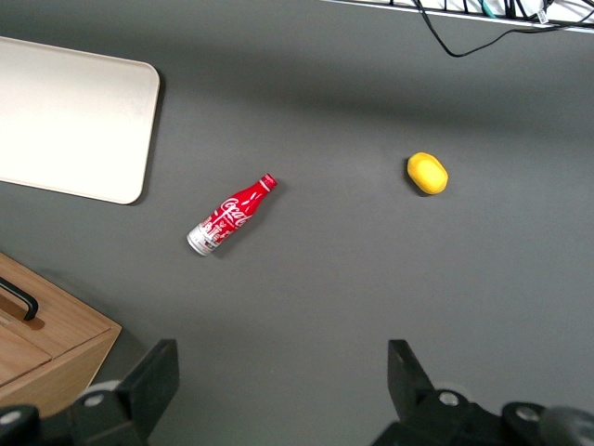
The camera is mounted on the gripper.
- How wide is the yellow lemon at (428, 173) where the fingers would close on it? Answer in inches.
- 3.4 inches
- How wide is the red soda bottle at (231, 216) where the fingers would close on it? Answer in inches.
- 2.0 inches
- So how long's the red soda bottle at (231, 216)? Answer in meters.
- 0.195 meters
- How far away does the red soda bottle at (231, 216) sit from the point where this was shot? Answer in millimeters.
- 638 millimeters
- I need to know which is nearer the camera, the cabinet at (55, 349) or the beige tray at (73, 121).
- The cabinet
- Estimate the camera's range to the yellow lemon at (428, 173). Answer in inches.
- 25.2 inches
